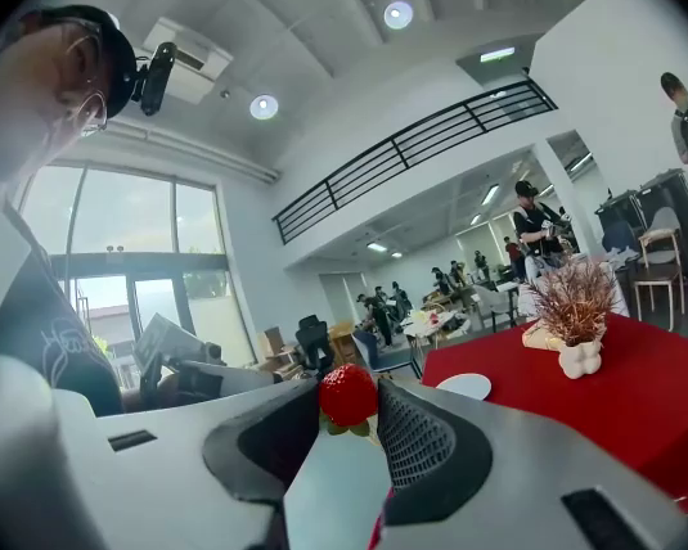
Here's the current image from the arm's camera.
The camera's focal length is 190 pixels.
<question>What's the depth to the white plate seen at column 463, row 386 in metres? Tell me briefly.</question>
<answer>Close to 0.43 meters.</answer>
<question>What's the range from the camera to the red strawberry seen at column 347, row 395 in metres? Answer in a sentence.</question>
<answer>That's 0.10 meters.</answer>
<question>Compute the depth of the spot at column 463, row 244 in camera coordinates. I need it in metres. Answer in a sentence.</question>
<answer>The depth is 5.93 meters.</answer>
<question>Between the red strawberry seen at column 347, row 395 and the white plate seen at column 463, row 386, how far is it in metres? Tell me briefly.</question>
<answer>0.53 meters</answer>
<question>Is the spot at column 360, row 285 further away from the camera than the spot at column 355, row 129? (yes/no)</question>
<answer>yes</answer>
